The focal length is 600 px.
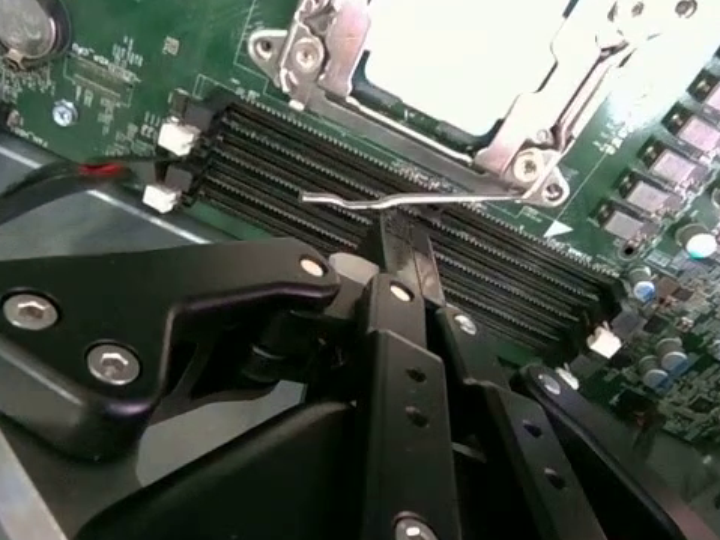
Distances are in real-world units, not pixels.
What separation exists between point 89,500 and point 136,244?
13.0 centimetres

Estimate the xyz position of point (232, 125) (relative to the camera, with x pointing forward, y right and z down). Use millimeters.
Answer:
(176, -38, -43)

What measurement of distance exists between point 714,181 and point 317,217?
11.7 cm

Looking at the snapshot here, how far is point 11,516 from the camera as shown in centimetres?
6.6

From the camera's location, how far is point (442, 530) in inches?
2.61

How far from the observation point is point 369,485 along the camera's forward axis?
0.221 feet

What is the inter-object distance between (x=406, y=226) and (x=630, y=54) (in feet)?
0.233

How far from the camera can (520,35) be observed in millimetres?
152

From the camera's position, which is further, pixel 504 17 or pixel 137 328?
pixel 504 17

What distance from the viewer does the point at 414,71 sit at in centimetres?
15.9

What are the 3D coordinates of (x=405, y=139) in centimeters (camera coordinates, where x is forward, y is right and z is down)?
(17.4, 1.3, -3.8)

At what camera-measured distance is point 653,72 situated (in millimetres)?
159

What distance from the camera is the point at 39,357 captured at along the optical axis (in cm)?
6.6

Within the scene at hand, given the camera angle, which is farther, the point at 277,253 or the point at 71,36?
the point at 71,36

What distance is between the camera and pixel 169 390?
0.309ft

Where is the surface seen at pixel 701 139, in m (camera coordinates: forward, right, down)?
(0.160, 0.090, -0.035)

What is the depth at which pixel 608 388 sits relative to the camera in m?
0.217

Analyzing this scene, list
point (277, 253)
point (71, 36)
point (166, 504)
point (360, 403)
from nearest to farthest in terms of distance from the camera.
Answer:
point (166, 504) → point (360, 403) → point (277, 253) → point (71, 36)

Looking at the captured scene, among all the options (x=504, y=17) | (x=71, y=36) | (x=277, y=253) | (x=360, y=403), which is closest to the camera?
(x=360, y=403)

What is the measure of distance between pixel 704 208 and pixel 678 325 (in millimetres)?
42

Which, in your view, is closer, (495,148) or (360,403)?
(360,403)

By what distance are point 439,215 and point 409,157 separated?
0.021m

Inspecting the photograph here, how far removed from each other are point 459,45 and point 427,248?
0.172ft
